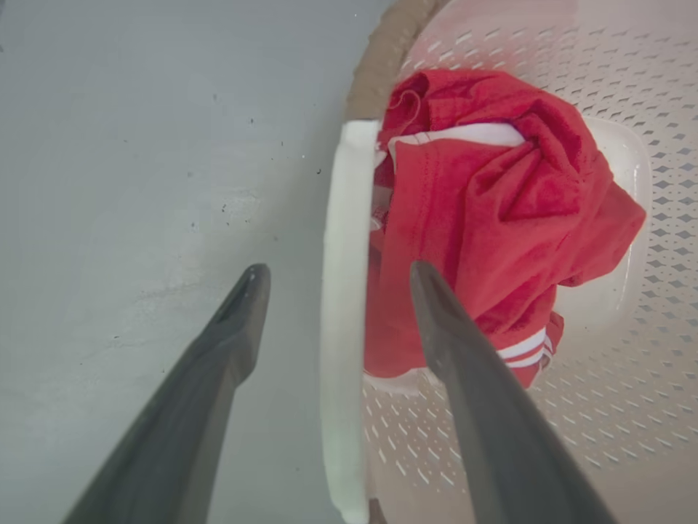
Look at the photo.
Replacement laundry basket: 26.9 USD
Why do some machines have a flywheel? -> A flywheel stores rotational energy and helps keep the machine's speed steady.
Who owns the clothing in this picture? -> Can't tell from the photo.
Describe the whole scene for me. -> Two dark gripper fingers reach in from the bottom of the view, above the edge of a pale basket with small holes in its sides. Crumpled red fabric with white trim lies inside the basket. To the left is a plain grey-blue surface with some specks and scuffs.
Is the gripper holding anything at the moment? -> It doesn't appear to be holding anything; its two fingers are open on either side of the basket's rim.
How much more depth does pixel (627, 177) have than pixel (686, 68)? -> About 3.8 inches.
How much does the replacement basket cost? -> 26.9 USD
